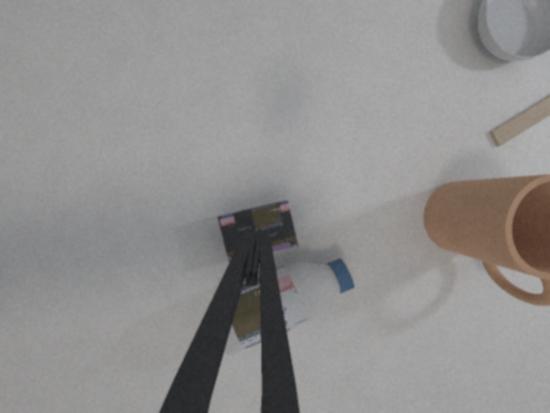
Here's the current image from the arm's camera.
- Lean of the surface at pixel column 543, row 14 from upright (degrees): 46
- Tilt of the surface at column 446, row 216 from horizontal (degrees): 90
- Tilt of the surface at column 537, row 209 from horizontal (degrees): 90
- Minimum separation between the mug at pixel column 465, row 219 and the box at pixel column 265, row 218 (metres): 0.141
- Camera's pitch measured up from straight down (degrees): 4
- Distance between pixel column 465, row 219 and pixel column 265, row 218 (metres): 0.173
